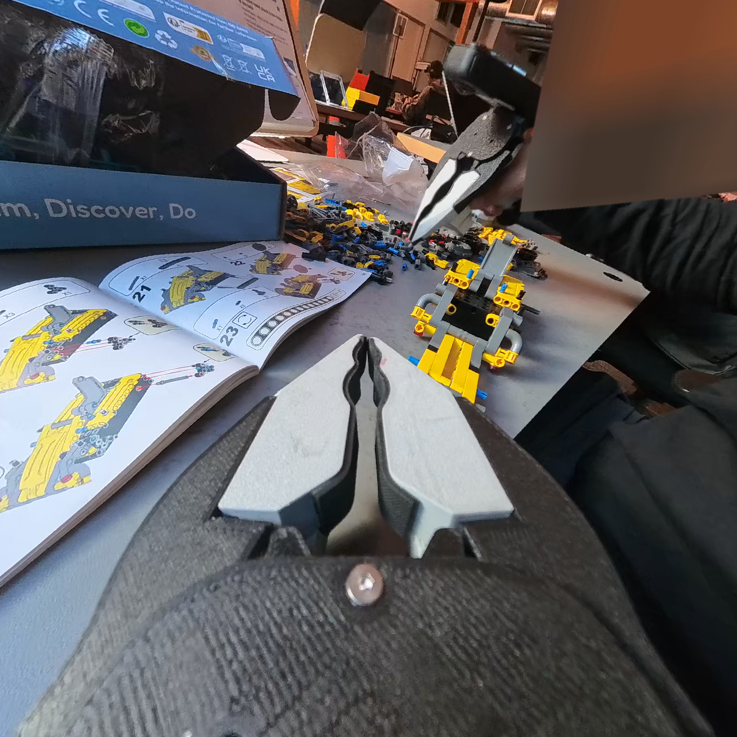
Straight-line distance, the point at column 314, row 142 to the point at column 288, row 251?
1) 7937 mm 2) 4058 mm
2
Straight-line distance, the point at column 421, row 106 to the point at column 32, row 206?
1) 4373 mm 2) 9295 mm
1
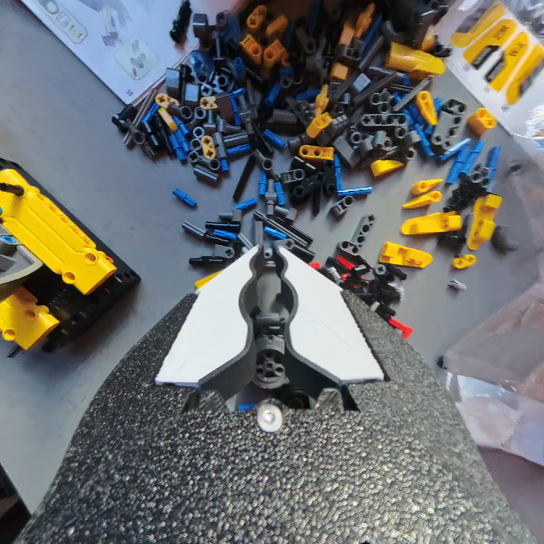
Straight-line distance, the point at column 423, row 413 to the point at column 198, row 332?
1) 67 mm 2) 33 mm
1
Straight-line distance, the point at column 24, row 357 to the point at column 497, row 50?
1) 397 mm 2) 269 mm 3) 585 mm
1
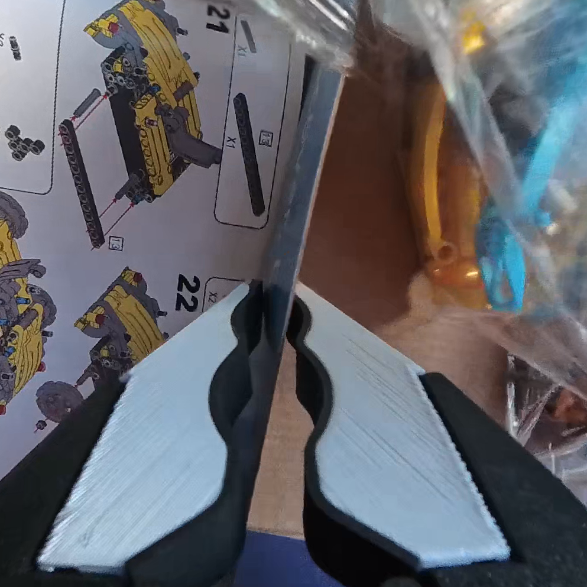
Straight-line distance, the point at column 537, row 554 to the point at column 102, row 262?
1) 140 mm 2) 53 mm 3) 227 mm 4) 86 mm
1
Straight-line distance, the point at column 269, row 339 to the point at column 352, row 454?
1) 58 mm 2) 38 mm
1
